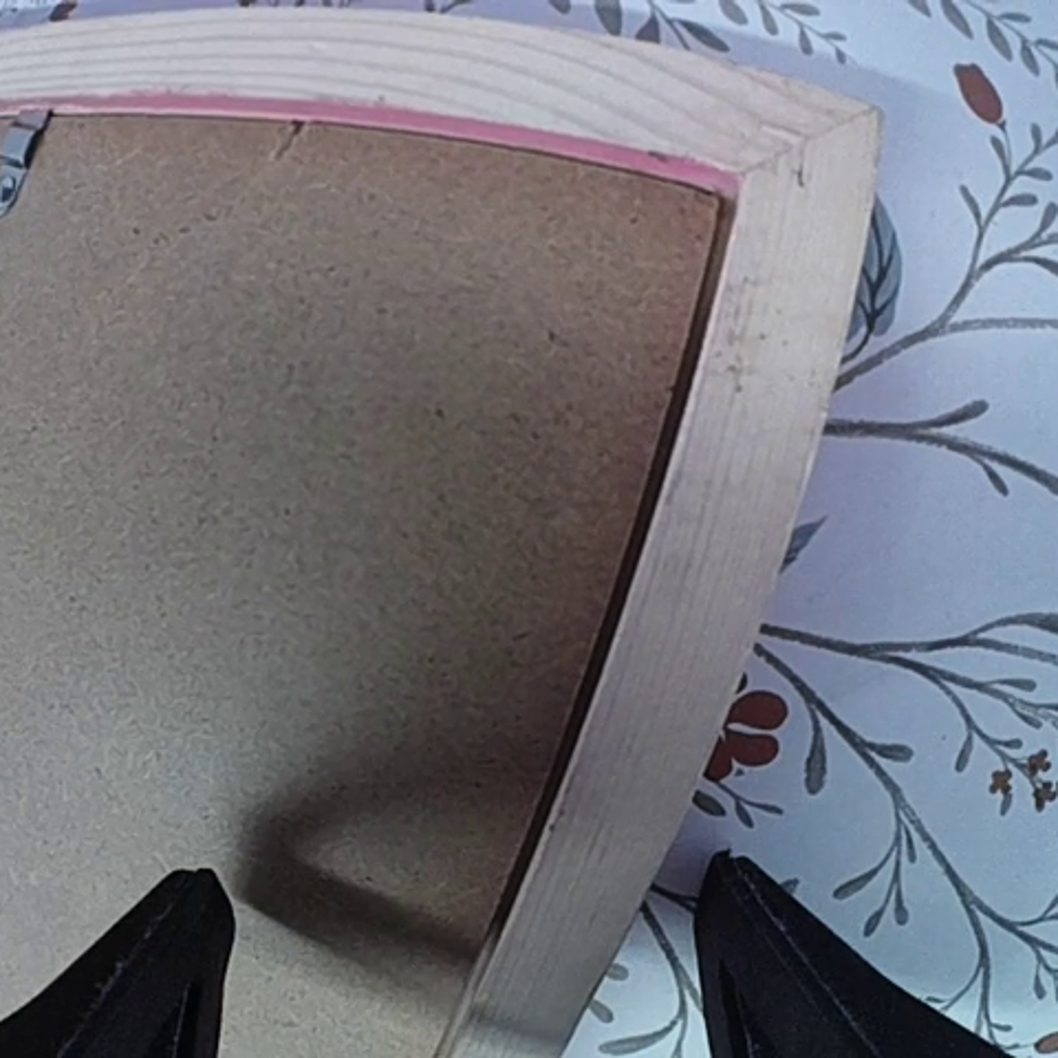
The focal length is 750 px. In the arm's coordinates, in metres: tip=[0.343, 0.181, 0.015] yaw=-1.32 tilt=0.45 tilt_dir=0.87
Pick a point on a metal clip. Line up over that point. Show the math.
Metal clip: at (16, 153)
Where the gripper would land: (460, 908)
Error right in the picture ≈ -0.074 m
Error up in the picture ≈ 0.117 m
Picture right, in the arm's axes = (cos(yaw), sin(yaw)) = (cos(-1.32), sin(-1.32)) = (0.248, -0.969)
Picture up, in the arm's axes = (-sin(yaw), cos(yaw)) = (0.969, 0.248)
Move = error right · picture right + error up · picture up = -0.074 · (0.248, -0.969) + 0.117 · (0.969, 0.248) = (0.095, 0.101) m
New position = tip + move = (0.343, 0.181) + (0.095, 0.101) = (0.438, 0.282) m
Distance to move = √(0.095² + 0.101²) = 0.139 m
Lined up before the move (within 0.02 m)? 0.139 ≥ 0.02, so no
